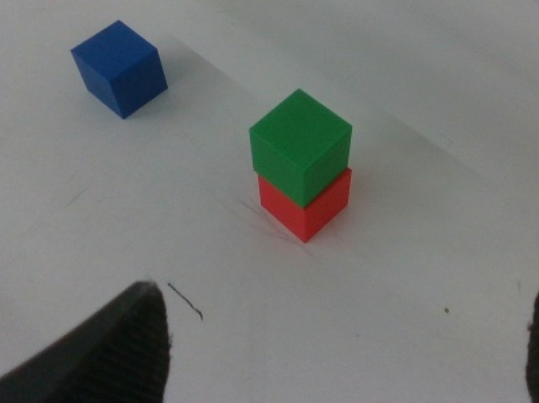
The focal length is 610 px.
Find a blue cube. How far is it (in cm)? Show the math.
Location: (118, 61)
Opposite edges: (98, 33), (144, 103)
Size in pixels = √((144 − 98)² + (103 − 33)²) = 84 px
Real size ≈ 6.8 cm
Distance = focal length × real size ÷ size in pixels = 610 × 6.8 ÷ 84 = 49.4 cm
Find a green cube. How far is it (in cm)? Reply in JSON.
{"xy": [300, 135], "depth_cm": 40.7}
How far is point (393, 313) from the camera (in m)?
0.44
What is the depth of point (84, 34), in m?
0.58
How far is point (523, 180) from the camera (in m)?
0.51
